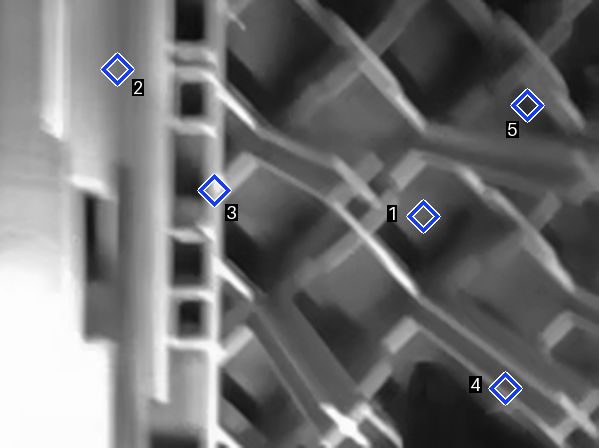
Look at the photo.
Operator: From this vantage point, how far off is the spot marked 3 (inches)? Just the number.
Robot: 9.3
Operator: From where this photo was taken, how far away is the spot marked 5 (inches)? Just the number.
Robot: 10.5
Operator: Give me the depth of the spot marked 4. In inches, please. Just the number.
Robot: 8.3
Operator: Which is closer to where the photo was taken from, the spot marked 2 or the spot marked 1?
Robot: spot marked 2
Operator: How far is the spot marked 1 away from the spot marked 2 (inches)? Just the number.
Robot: 5.9
